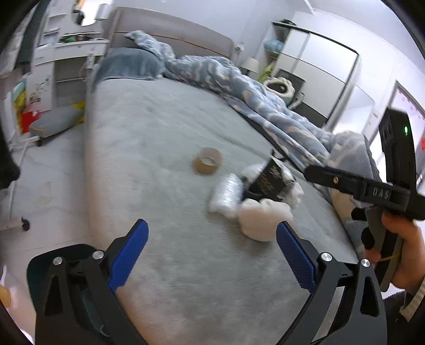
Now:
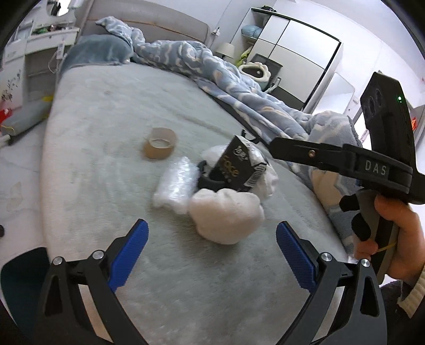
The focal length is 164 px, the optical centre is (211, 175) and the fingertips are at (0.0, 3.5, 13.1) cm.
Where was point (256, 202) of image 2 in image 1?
[288, 210]
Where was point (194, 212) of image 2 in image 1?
[242, 216]
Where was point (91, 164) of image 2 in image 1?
[150, 175]
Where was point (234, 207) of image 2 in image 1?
[274, 212]
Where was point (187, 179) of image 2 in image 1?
[236, 191]
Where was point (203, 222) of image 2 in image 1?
[248, 224]
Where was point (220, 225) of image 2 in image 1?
[261, 226]
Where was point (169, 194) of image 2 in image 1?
[223, 202]
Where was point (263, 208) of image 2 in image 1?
[292, 215]
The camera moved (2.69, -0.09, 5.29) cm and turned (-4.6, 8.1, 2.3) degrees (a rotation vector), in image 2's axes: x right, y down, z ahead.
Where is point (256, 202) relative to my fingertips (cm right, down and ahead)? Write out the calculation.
In image 1: (288, 210)
Lens distortion: too large to triangulate
Depth: about 13.3 cm
Right of the camera: about 3.8 cm
Down from the camera: about 2.3 cm
Offset = (right, down, depth) - fingertips = (3.8, 2.3, 13.3) - (0.0, 3.5, 13.1) = (3.8, -1.2, 0.2) cm
Would closing now pinch that exact spot? maybe
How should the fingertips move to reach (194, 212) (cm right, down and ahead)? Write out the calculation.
In image 1: (242, 216)
Lens distortion: too large to triangulate
Depth: about 13.7 cm
Right of the camera = (x - centre x) * depth / focal length = (194 - 211) * 13.7 / 164 = -1.4 cm
Down from the camera = (y - centre y) * depth / focal length = (212 - 175) * 13.7 / 164 = 3.1 cm
Offset = (right, down, depth) - fingertips = (-1.4, 3.1, 13.7) - (0.0, 3.5, 13.1) = (-1.4, -0.4, 0.6) cm
Would closing now pinch that exact spot? maybe
